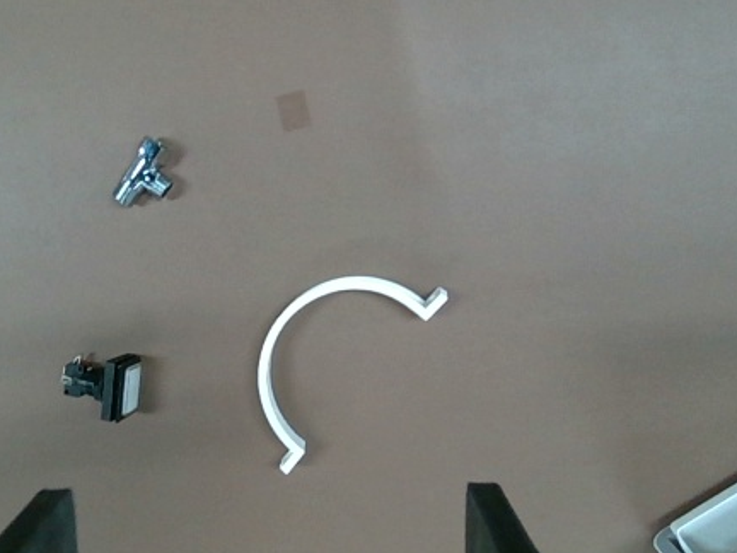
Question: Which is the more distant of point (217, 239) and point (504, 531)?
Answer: point (217, 239)

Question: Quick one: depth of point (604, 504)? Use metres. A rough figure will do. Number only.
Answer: 0.58

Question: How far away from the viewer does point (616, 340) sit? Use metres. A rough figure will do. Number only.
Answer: 0.56

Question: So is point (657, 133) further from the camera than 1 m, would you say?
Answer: No.

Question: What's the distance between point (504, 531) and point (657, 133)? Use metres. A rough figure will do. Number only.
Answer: 0.49

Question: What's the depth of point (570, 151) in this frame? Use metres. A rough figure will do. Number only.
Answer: 0.54

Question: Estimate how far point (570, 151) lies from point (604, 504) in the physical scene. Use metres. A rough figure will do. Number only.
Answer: 0.30

